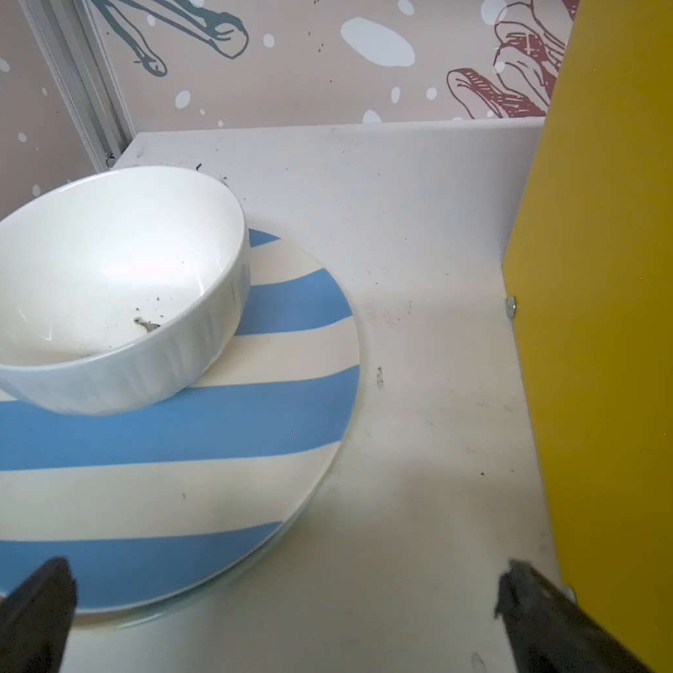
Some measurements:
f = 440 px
How much more must the gripper move forward for its fingers to be level with the striped plate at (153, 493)?
a) 0.044 metres b) 0.069 metres c) 0.110 metres
b
What's the left-right separation from the fingertips to the striped plate?
a) right by 0.056 metres b) left by 0.056 metres
b
